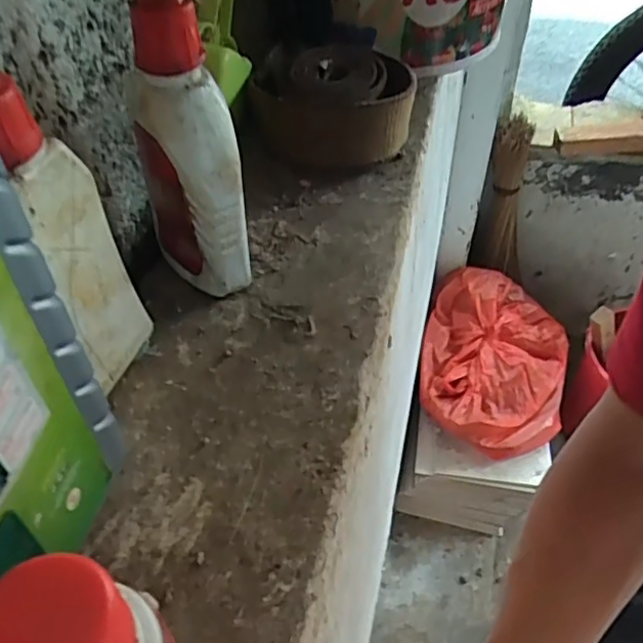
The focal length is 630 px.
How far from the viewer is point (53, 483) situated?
0.635 ft

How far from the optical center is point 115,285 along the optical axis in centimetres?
25.3

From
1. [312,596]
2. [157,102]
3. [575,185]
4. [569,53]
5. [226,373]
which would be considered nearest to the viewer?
[312,596]

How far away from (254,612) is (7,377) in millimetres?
112

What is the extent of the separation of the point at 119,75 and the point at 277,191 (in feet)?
0.348

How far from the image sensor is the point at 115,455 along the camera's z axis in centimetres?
23.0

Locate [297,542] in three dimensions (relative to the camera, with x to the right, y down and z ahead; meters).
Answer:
(-0.009, 0.079, 0.227)

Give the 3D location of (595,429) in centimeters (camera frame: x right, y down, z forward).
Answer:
(17.3, 6.8, 39.9)

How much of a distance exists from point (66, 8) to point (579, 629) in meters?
0.417

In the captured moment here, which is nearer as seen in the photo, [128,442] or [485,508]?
[128,442]

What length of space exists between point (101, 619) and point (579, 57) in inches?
109.72

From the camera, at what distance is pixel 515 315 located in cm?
119.3

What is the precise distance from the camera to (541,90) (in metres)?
2.336

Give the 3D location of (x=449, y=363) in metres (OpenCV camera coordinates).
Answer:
(0.228, 0.075, 1.121)

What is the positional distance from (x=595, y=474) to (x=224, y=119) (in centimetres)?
30.2

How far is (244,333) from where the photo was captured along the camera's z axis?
11.71 inches

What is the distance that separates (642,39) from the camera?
4.453 feet

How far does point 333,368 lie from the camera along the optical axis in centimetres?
28.2

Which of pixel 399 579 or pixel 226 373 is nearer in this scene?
pixel 226 373

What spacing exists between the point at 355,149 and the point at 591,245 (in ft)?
3.667

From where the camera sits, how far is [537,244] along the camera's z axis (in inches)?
53.58

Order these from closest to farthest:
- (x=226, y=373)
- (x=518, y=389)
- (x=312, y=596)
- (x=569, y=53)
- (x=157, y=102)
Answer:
(x=312, y=596), (x=157, y=102), (x=226, y=373), (x=518, y=389), (x=569, y=53)

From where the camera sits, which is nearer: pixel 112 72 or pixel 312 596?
pixel 312 596
